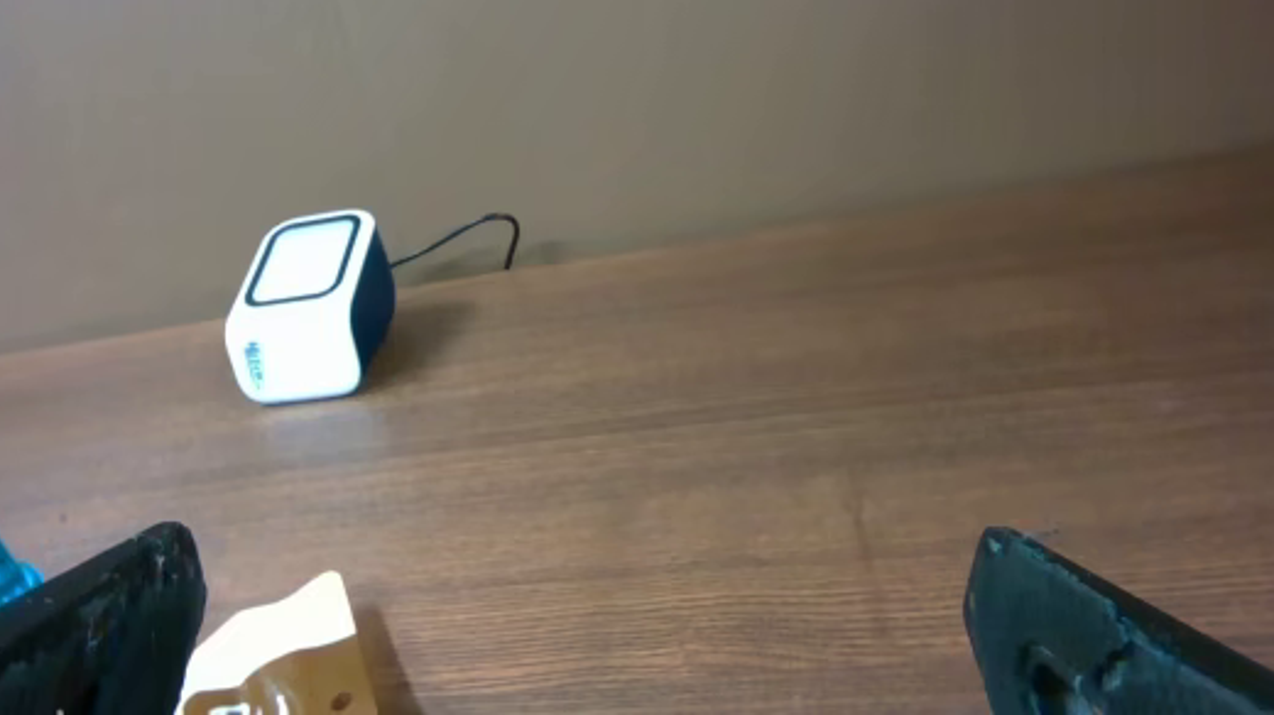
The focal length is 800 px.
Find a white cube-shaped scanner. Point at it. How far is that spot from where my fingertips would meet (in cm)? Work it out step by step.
Where the fingertips would meet: at (583, 564), depth ~ 9.5 cm
White cube-shaped scanner: at (317, 295), depth ~ 51.5 cm
Forward = object depth - fingertip depth = 51.5 - 9.5 = 42.0 cm
Right of the fingertips ~ -17.3 cm
Down from the fingertips ~ -2.0 cm
Distance = sqrt(forward**2 + right**2 + down**2) = sqrt(42.0**2 + (-17.3)**2 + (-2.0)**2) = 45.5 cm
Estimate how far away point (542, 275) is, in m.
0.625
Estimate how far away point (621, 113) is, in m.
0.597
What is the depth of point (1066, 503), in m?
0.323
